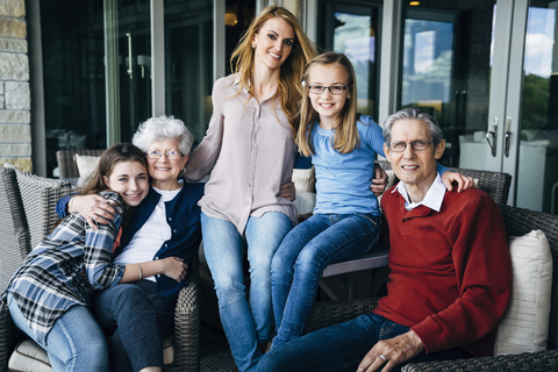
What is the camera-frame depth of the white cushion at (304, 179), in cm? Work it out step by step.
Edge pixels: (312, 165), (312, 192)
True size parallel to the image plane ≈ 20.0 cm
Size in the image = 192 - 165 = 27 px
Focal length ≈ 480 px
Distance from the camera = focal length × true size / size in the image = 480 × 20.0 / 27 = 355.6 cm
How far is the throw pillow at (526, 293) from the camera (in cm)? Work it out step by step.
Edge pixels: (537, 230), (520, 353)
True size parallel to the image plane ≈ 35.5 cm
Size in the image = √((537 - 520)² + (353 - 230)²) = 124 px
Distance from the camera = focal length × true size / size in the image = 480 × 35.5 / 124 = 137.4 cm
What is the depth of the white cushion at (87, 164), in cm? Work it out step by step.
Edge pixels: (75, 159), (99, 159)
True size parallel to the image plane ≈ 18.4 cm
Size in the image = 99 - 75 = 24 px
Distance from the camera = focal length × true size / size in the image = 480 × 18.4 / 24 = 368.0 cm
